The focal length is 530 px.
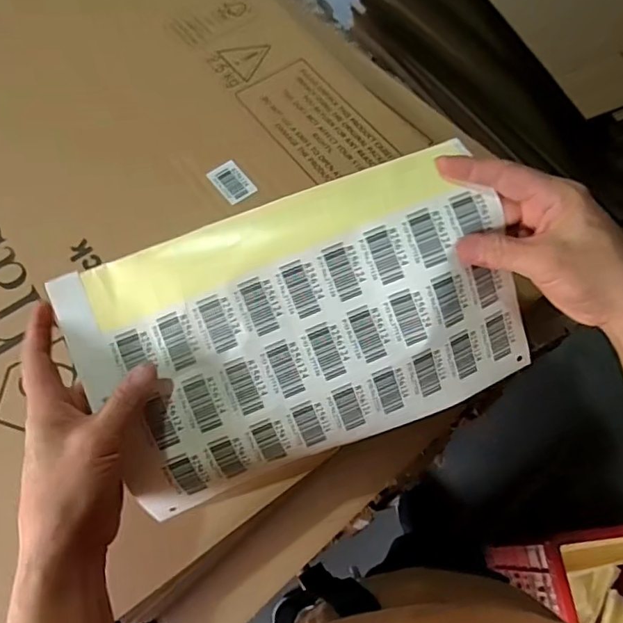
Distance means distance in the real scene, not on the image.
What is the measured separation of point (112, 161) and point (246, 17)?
0.231 m

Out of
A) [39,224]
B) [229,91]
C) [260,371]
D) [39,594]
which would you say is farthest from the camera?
[229,91]

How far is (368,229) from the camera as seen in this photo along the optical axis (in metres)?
0.350

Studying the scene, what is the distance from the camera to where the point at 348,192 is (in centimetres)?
36.2

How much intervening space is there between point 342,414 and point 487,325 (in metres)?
0.121

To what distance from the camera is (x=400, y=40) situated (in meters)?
1.333

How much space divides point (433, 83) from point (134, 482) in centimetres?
128.6

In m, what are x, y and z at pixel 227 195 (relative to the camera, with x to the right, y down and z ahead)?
(-0.081, -0.111, 0.509)

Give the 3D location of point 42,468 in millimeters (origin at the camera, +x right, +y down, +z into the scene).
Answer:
(-152, 89, 299)

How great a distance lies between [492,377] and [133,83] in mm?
466

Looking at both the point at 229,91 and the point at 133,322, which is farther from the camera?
the point at 229,91

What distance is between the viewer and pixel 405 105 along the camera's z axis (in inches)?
21.96

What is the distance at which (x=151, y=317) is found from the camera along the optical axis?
35.7 centimetres

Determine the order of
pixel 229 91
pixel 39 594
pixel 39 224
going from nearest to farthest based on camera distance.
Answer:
pixel 39 594
pixel 39 224
pixel 229 91

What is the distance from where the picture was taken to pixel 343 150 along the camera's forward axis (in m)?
0.529

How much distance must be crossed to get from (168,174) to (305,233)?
0.715 feet

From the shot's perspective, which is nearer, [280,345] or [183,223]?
[280,345]

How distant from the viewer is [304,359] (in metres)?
0.357

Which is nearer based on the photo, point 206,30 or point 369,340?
point 369,340

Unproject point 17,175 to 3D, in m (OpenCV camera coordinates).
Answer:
(-0.286, -0.132, 0.518)

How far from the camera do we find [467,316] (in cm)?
36.8

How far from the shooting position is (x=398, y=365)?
363 millimetres

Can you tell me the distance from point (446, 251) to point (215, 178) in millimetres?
264
